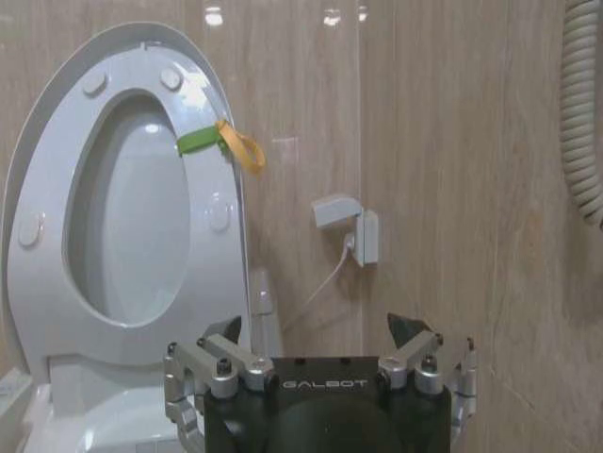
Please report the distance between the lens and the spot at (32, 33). 0.759 meters.
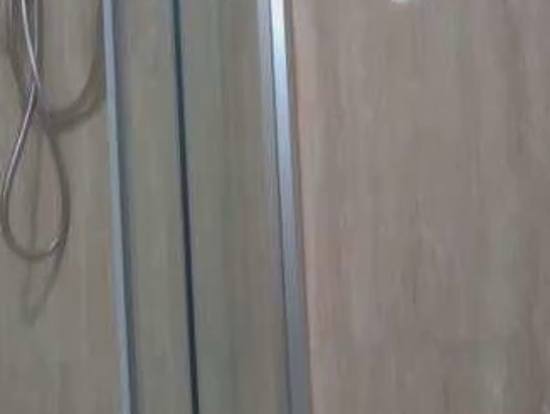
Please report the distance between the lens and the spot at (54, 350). 1.028 meters.
